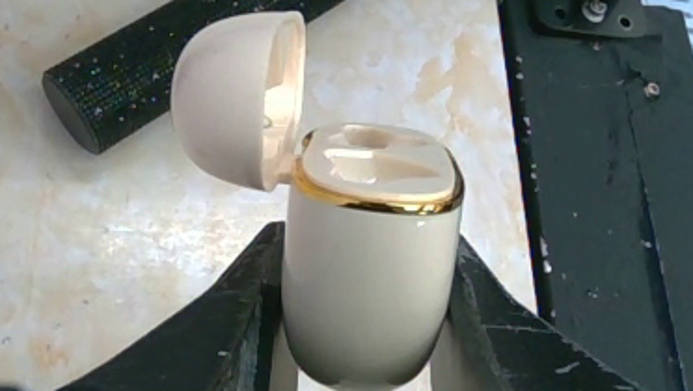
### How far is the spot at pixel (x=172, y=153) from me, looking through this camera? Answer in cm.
It's about 34.6 cm away.

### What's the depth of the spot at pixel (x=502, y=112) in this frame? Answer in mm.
The depth is 404 mm.

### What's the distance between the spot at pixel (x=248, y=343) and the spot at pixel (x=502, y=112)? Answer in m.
Around 0.327 m, point to point.

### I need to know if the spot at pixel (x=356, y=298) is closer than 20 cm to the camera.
yes

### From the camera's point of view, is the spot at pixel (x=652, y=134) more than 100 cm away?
no

